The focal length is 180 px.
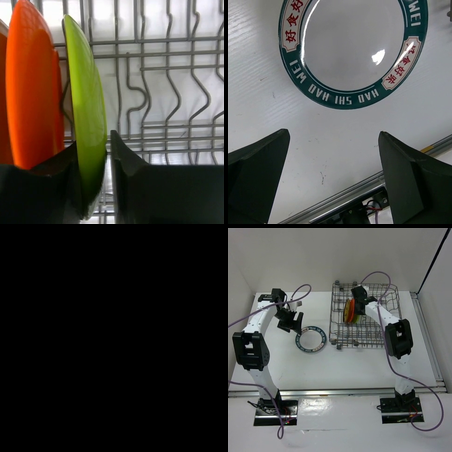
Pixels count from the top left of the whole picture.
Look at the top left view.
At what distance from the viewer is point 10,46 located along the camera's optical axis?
0.262 feet

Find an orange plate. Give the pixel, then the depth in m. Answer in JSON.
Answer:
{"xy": [30, 89], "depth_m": 0.090}

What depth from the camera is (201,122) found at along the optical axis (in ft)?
0.742

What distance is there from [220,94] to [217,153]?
75mm

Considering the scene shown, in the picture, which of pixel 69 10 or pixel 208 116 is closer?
pixel 69 10

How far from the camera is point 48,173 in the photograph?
6.5cm

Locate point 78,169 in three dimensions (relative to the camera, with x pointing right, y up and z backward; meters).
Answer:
(-0.015, -0.026, -0.083)

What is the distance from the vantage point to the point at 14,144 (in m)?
0.078

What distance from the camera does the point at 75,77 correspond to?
86mm

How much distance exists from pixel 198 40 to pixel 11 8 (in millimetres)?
213

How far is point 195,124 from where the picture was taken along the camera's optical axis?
0.742 ft

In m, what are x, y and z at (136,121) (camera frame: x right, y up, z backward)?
(0.030, -0.011, -0.224)

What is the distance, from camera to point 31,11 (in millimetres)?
103

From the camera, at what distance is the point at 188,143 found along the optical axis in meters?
0.229

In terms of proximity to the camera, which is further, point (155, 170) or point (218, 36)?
point (218, 36)

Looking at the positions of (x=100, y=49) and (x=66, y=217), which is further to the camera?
(x=100, y=49)

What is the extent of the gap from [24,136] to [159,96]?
0.559 feet

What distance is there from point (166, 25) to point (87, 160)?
0.605 feet

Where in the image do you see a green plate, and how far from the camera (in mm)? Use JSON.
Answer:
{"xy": [88, 103], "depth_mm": 89}
